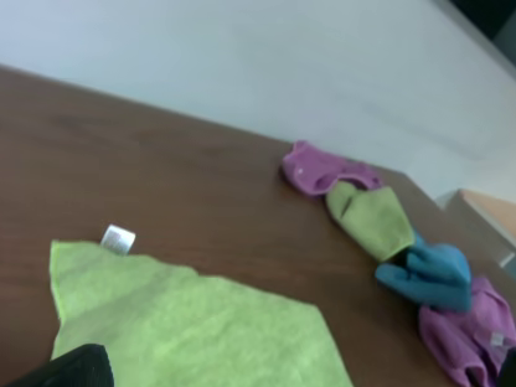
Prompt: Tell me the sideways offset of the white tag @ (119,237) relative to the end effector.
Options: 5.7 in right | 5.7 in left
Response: 5.7 in left

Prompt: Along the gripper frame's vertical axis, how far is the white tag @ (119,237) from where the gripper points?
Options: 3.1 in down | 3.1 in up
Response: 3.1 in down

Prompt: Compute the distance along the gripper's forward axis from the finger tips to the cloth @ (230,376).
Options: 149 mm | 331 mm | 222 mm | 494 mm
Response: 149 mm

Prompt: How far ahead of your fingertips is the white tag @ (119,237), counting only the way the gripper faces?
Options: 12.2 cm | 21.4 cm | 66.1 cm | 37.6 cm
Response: 21.4 cm

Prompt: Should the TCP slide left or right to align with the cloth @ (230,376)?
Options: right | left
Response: left

